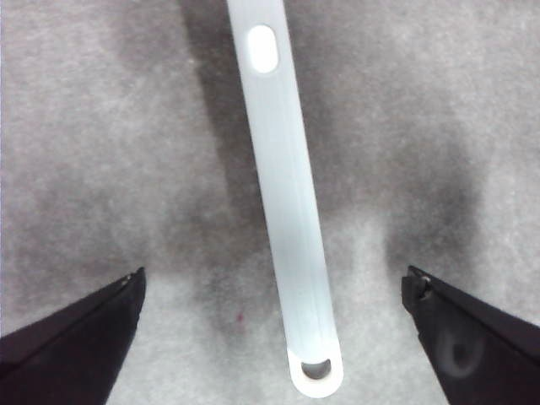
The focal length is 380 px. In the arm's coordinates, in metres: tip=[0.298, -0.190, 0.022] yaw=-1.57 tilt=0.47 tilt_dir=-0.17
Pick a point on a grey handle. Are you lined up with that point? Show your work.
Grey handle: at (283, 212)
Where the gripper would land: (276, 280)
Error right in the picture ≈ 0.002 m
Error up in the picture ≈ 0.022 m
Picture right, in the arm's axes = (cos(yaw), sin(yaw)) = (cos(-1.57), sin(-1.57)) = (0.001, -1.000)
Picture up, in the arm's axes = (-sin(yaw), cos(yaw)) = (1.000, 0.001)
Move = error right * picture right + error up * picture up = 0.002 * (0.001, -1.000) + 0.022 * (1.000, 0.001) = (0.022, -0.002) m
New position = tip + move = (0.298, -0.190) + (0.022, -0.002) = (0.320, -0.192) m
Distance to move = sqrt(0.022^2 + (-0.002)^2) = 0.022 m
Lined up (within 0.02 m)? 0.022 >= 0.02, so no
